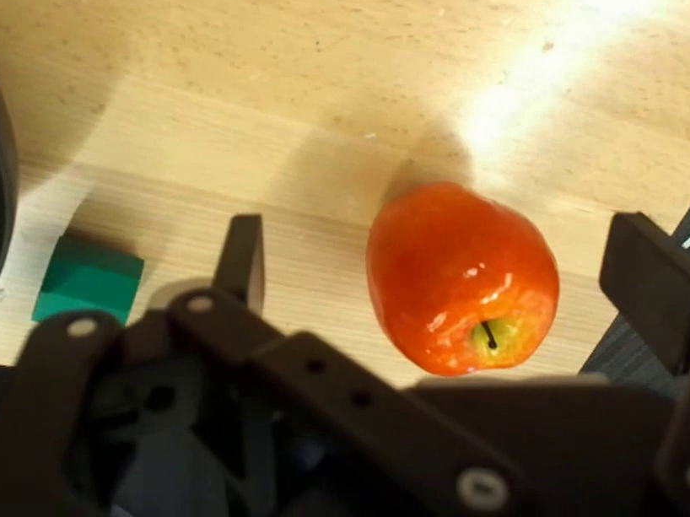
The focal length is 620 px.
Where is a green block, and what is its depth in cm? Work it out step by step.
Position in the image: (94, 273)
Endpoints: (45, 277), (132, 302)
Size in pixels = √((132 − 45)² + (302 − 277)²) = 91 px
True size ≈ 3.6 cm
Depth = focal length × true size / size in pixels = 620 × 3.6 / 91 = 24.5 cm
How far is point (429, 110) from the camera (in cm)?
27.8
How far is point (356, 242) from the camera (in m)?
0.31
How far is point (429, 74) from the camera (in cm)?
27.0
